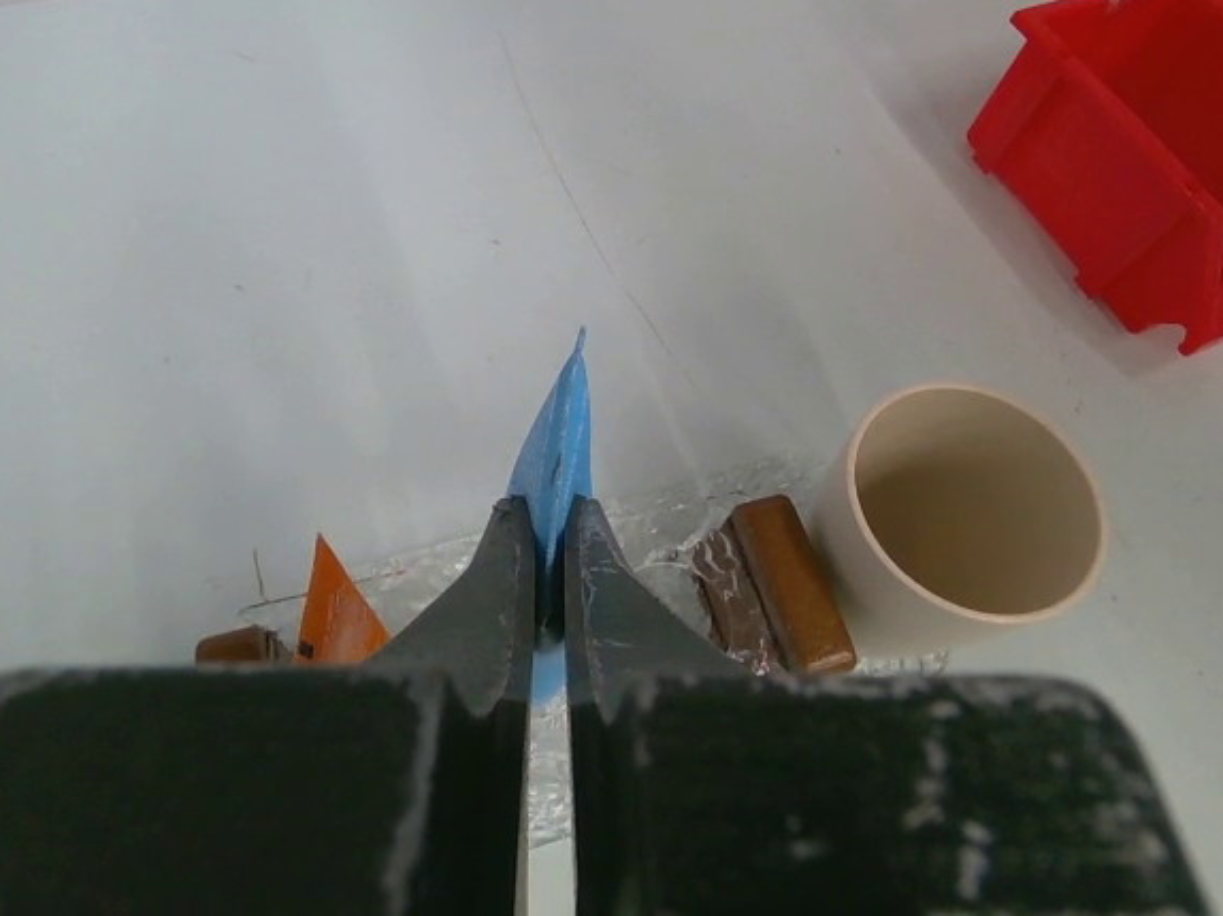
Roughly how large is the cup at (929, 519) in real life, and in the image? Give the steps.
True span ~ 8.5 cm
Endpoints: (824, 555), (1085, 468)
Span in pixels = sqrt((1085 - 824)**2 + (555 - 468)**2) = 275 px
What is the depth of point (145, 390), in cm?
36.9
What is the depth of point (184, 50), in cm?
47.2
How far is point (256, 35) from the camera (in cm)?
48.2
